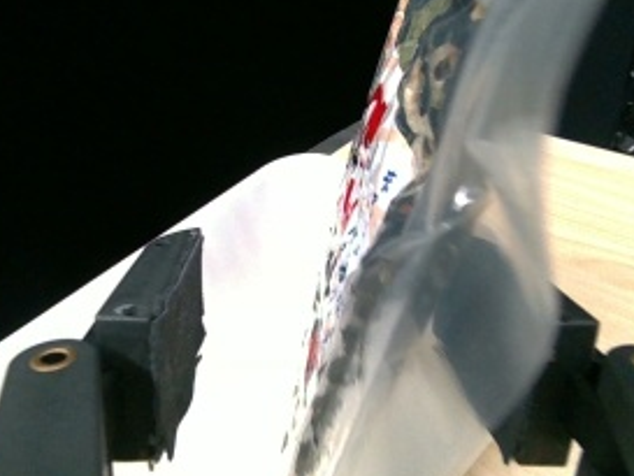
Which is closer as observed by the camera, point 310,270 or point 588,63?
point 310,270

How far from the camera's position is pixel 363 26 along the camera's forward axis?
4.167 feet

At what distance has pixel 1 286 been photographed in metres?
0.860

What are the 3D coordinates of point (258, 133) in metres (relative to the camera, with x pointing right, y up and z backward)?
(-0.139, 0.247, -1.183)

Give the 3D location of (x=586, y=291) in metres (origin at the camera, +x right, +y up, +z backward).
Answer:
(0.142, -0.028, -0.281)

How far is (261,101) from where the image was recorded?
1.147 metres

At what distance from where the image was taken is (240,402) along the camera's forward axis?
25.9cm

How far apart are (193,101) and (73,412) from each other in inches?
40.61

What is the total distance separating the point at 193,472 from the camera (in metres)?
0.235

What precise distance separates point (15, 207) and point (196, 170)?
38.0cm

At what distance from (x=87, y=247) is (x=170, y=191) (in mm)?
209

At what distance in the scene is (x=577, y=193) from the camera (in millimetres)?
338

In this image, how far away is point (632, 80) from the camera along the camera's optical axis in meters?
1.178

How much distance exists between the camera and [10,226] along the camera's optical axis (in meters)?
0.834

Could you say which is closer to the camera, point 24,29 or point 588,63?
point 24,29

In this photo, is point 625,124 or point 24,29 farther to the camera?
point 625,124

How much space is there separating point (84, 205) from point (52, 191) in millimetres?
71

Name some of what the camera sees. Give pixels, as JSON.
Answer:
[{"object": "printed bag", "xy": [428, 219]}]
